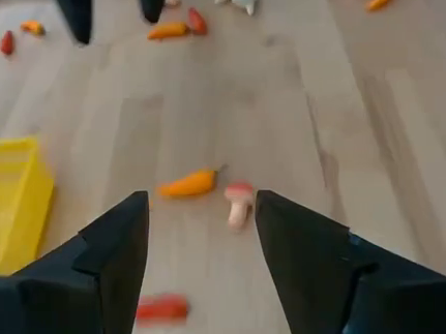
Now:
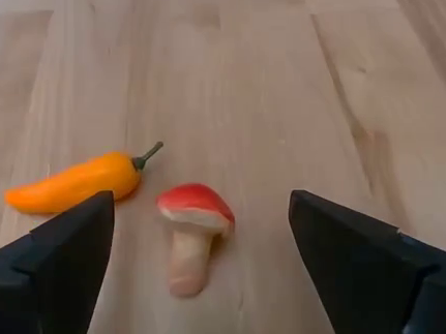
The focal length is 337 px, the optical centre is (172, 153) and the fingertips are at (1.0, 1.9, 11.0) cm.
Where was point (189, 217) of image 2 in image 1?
[238, 196]
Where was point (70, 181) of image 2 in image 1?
[186, 182]
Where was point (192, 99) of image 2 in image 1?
[240, 141]
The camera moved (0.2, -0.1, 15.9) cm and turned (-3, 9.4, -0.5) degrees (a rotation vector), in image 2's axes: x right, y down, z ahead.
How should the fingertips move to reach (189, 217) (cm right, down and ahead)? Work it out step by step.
Match in image 1: (238, 196)
Lens distortion: small
Corrected for the turn = (238, 196) rotated by (3, -9.4, 0.5) degrees = (181, 178)
Shift in y = 178 - 217 = -39 px
Pixels from centre = 178 - 153 = 25 px
Depth = (focal length × move down - pixels from centre × move ahead) / shift = (337 × (-0.1) - 25 × 15.9) / (-39) = (-33.7 - 397.5) / (-39) = -431.2 / (-39) = 11.1 cm
Right of the camera = (x - centre x) × depth / focal length = (189 - 172) × 11.1 / 337 = 0.6 cm
Down from the camera = (y - centre y) × depth / focal length = (217 - 153) × 11.1 / 337 = 2.1 cm
From the fingertips = (right, down, depth) - fingertips = (0.6, 2.1, 11.1) - (1.0, 1.9, 11.0) = (-0.4, 0.2, 0.1) cm
Between the fingers? yes
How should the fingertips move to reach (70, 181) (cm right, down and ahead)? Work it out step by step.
Match in image 1: (186, 182)
Lens distortion: small
Corrected for the turn = (186, 182) rotated by (3, -9.4, 0.5) degrees = (130, 164)
Shift in x = 130 - 70 = 60 px
Pixels from centre = 130 - 172 = -42 px
Depth = (focal length × move right - pixels from centre × move ahead) / shift = (337 × 0.2 - (-42) × 15.9) / 60 = (67.4 - (-667.8)) / 60 = 735.2 / 60 = 12.3 cm
Right of the camera = (x - centre x) × depth / focal length = (70 - 172) × 12.3 / 337 = -3.7 cm
Down from the camera = (y - centre y) × depth / focal length = (181 - 153) × 12.3 / 337 = 1.0 cm
From the fingertips = (right, down, depth) - fingertips = (-3.7, 1.0, 12.3) - (1.0, 1.9, 11.0) = (-4.7, -0.9, 1.3) cm
Between the fingers? maybe
